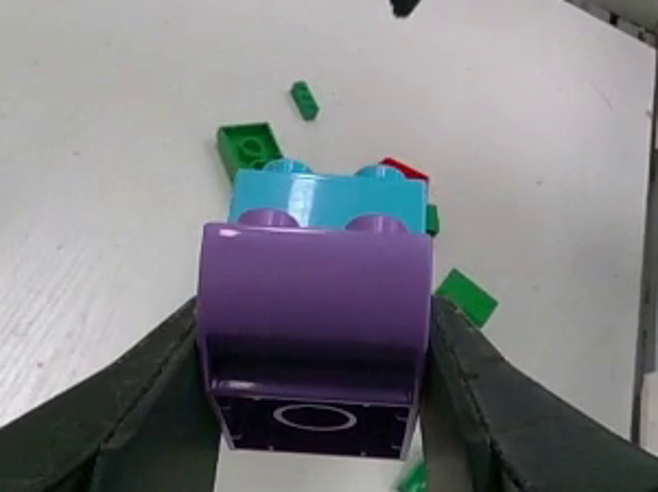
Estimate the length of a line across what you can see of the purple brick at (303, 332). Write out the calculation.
Physical size ≈ 3.1 cm
Edges: (198, 326), (427, 340)
Apparent size = sqrt((427 - 198)^2 + (340 - 326)^2) = 229 px
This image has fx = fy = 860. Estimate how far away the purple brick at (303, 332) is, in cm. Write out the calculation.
Depth = focal length * physical size / apparent size = 860 * 3.1 / 229 = 11.6 cm
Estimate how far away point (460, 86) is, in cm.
61.4
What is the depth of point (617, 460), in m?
0.076
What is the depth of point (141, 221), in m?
0.454
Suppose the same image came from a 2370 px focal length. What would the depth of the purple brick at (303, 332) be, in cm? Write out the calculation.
Depth = focal length * physical size / apparent size = 2370 * 3.1 / 229 = 32.1 cm
